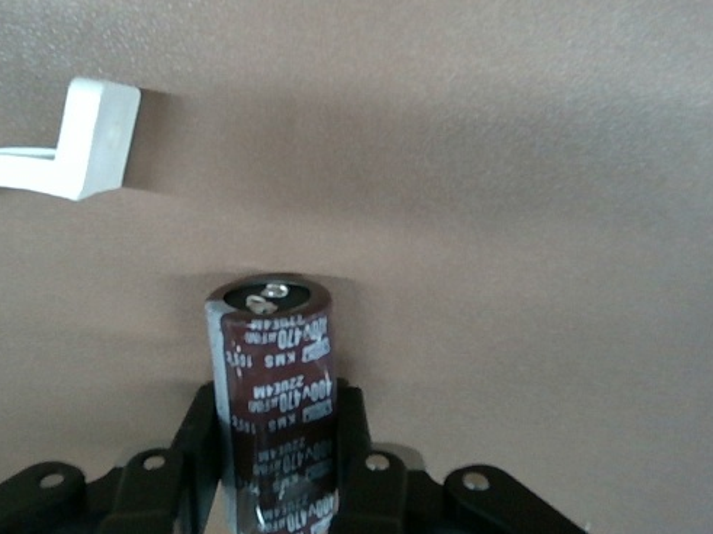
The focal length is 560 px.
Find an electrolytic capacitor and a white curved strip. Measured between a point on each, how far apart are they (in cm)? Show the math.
Electrolytic capacitor: pixel (272, 373), depth ≈ 12.7 cm
White curved strip: pixel (79, 147), depth ≈ 11.5 cm
Gap across the image ≈ 6.3 cm
Depth gap = 12.7 - 11.5 = 1.2 cm
Distance = √(gap across the image² + depth gap²) = √(6.3² + 1.2²) = 6.4 cm
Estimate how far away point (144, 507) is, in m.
0.098
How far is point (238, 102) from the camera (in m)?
0.138
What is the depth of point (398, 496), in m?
0.106
